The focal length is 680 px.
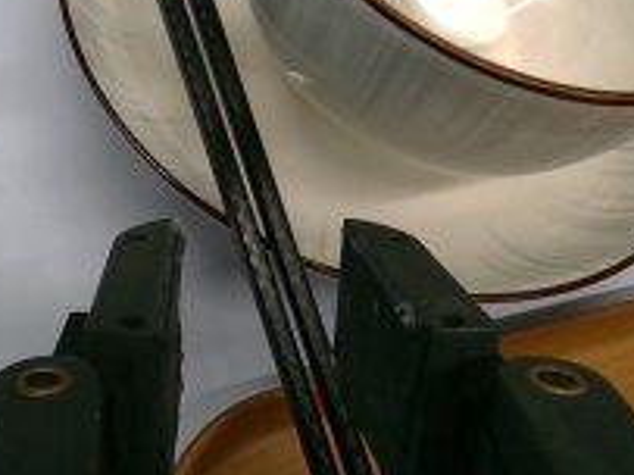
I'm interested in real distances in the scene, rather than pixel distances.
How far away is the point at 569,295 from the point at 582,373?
12.4cm

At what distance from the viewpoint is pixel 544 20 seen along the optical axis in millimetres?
189

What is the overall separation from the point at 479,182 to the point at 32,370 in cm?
15.2

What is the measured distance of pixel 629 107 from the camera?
5.08 inches

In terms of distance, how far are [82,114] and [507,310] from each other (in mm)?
125

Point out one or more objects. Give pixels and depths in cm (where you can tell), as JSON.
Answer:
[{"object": "bowl", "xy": [557, 76]}, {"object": "plate", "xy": [557, 235], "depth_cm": 18.4}]

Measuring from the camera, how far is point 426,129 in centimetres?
14.0

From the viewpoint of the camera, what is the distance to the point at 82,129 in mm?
175

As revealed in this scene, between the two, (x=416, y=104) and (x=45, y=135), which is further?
(x=45, y=135)

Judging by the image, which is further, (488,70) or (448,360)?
(488,70)

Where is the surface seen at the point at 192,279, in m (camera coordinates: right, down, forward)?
(-0.031, 0.011, 0.167)

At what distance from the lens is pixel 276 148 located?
0.601 feet

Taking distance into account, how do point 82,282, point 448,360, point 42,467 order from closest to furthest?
point 42,467, point 448,360, point 82,282

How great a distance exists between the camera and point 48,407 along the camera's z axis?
6.2cm

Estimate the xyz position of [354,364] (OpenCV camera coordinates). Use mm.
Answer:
(5, 18, 96)

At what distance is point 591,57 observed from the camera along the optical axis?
0.588 feet

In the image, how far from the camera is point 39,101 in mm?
175
